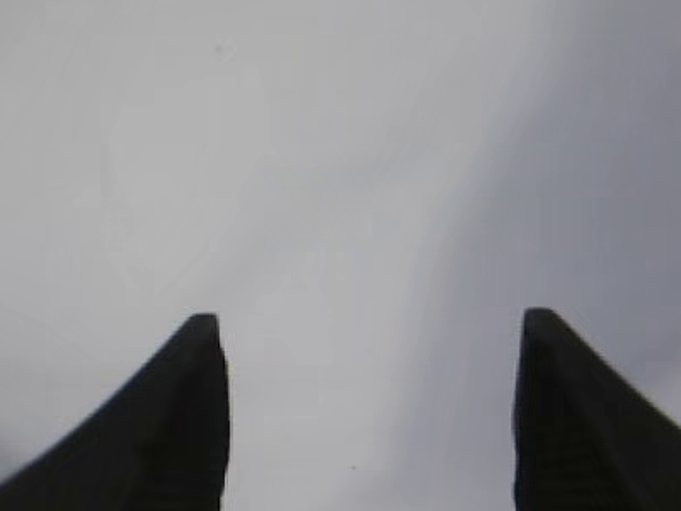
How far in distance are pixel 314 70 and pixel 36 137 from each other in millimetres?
107

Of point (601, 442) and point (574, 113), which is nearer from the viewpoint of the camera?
point (601, 442)

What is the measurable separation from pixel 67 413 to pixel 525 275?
0.663ft

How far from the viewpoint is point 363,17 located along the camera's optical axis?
330 millimetres

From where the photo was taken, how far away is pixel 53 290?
0.33 meters

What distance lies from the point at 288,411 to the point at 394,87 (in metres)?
0.14

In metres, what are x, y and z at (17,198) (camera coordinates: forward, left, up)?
(0.314, 0.118, 0.021)

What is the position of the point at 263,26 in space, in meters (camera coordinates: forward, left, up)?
(0.320, 0.030, 0.089)

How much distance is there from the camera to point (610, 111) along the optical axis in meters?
0.37

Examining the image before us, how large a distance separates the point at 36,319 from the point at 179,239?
6.0 centimetres

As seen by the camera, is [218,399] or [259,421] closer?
[218,399]

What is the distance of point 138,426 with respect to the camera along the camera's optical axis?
0.09 meters

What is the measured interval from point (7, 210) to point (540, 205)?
8.68 inches

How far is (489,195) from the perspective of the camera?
0.36m

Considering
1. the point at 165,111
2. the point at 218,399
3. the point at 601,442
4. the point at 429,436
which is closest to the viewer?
the point at 601,442

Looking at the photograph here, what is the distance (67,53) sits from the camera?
0.999 ft

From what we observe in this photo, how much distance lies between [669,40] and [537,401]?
31.5cm

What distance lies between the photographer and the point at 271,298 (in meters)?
0.35

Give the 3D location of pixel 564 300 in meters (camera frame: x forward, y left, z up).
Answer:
(0.389, -0.105, -0.021)

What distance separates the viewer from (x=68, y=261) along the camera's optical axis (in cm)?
32.5

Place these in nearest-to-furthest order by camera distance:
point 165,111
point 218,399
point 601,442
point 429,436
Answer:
point 601,442
point 218,399
point 165,111
point 429,436

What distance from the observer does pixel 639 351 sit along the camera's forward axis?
408 millimetres
